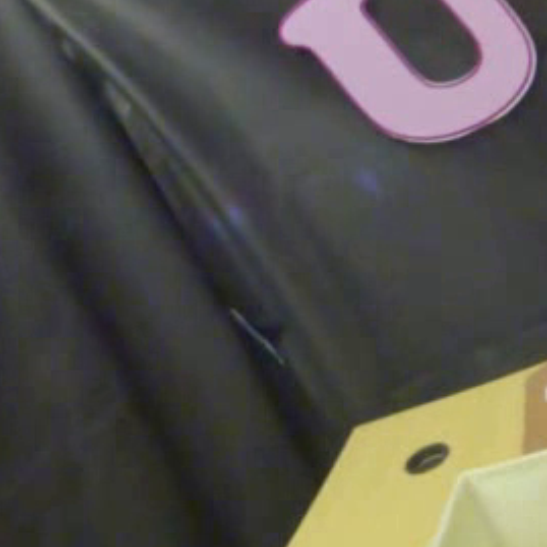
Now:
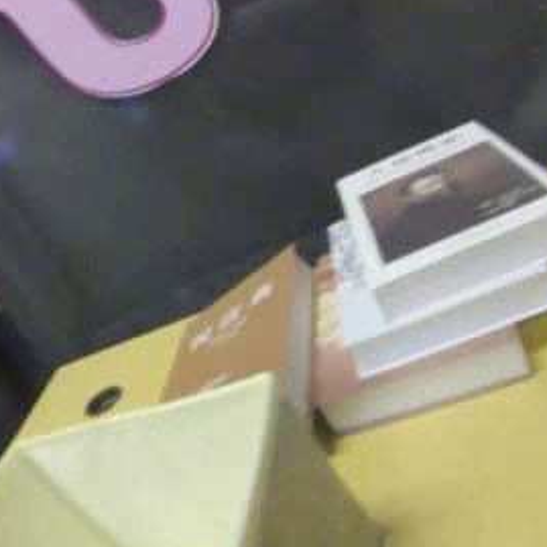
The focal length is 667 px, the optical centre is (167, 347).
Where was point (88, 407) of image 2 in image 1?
[407, 465]
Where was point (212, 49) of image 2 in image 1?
[529, 94]
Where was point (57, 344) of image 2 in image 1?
[351, 404]
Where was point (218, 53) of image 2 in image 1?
[533, 99]
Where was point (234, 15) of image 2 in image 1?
out of view
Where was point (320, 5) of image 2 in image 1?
out of view
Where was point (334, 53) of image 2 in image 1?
out of view
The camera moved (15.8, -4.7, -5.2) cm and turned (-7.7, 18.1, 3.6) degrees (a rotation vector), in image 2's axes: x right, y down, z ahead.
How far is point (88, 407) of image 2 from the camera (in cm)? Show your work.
Same point in image 1: (407, 465)
Lens distortion: too large to triangulate
Depth: about 87.4 cm
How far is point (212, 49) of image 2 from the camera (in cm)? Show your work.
Same point in image 1: (529, 94)
Lens distortion: too large to triangulate
Depth: about 85.3 cm
